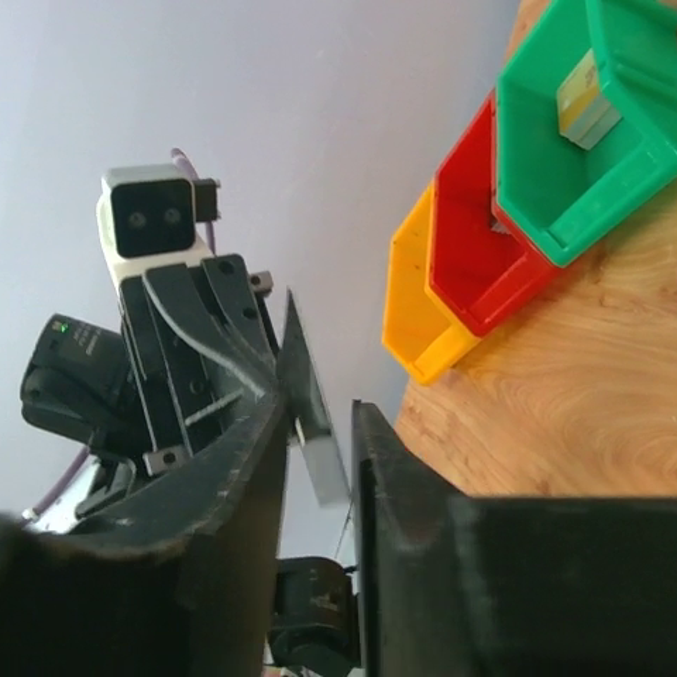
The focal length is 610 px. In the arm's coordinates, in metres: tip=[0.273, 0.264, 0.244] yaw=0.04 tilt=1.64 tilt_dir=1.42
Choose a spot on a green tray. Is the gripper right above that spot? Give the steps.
Green tray: pixel (540, 179)
Going straight down, the gripper lands: right of the picture
Error right in the picture ≈ -0.031 m
Error up in the picture ≈ 0.329 m
Picture right, in the arm's axes = (cos(yaw), sin(yaw)) = (cos(0.04), sin(0.04)) = (0.999, 0.040)
Picture up, in the arm's axes = (-sin(yaw), cos(yaw)) = (-0.040, 0.999)
Move = error right × picture right + error up × picture up = -0.031 × (0.999, 0.040) + 0.329 × (-0.040, 0.999) = (-0.044, 0.327) m
Goal = tip + move = (0.273, 0.264) + (-0.044, 0.327) = (0.229, 0.591) m
Length of the move = √((-0.044)² + 0.327²) = 0.330 m
Lined up (within 0.02 m)? 0.330 ≥ 0.02, so no
